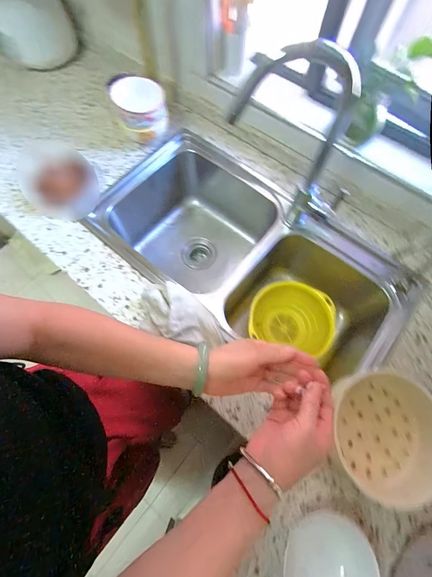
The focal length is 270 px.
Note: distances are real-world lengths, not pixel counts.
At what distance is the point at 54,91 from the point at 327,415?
1133 millimetres

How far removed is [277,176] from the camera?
71.7 centimetres

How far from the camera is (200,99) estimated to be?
30.13 inches

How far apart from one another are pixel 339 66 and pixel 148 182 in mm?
506

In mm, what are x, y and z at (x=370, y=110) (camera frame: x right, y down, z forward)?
(293, -336, 503)

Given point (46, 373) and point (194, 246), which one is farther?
point (194, 246)

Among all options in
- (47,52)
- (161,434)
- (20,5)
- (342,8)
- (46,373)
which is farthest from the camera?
(47,52)

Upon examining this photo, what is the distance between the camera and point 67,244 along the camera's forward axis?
628 millimetres

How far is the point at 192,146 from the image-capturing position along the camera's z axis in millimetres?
754

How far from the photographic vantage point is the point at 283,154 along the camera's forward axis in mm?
709

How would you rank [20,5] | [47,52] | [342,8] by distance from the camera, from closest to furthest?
[342,8]
[20,5]
[47,52]

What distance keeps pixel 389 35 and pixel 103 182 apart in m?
0.739

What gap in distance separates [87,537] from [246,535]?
0.216m

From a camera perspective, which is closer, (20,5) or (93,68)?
(20,5)

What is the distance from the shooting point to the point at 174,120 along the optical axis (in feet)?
2.500

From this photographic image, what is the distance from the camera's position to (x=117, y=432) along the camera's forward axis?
0.440m

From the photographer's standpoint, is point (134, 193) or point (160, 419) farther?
point (134, 193)

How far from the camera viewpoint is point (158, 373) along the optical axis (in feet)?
1.049

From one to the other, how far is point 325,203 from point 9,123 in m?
0.919

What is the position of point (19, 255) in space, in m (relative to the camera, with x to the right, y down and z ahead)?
(-1.127, -0.186, 1.525)

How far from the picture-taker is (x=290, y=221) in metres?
0.659

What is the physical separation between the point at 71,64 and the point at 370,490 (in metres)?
1.370

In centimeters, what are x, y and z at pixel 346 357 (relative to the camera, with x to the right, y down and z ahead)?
(34.4, 18.2, 70.0)
